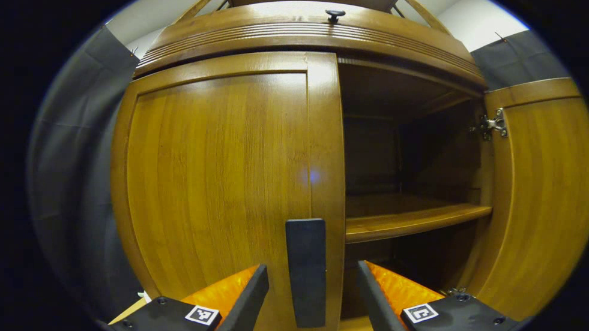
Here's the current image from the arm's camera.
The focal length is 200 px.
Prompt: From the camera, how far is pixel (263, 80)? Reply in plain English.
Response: It's 159 mm away.

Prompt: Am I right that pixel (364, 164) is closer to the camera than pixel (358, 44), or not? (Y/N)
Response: N

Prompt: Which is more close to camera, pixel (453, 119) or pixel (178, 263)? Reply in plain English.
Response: Pixel (178, 263) is nearer.

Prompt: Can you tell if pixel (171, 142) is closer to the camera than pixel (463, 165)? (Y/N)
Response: Y

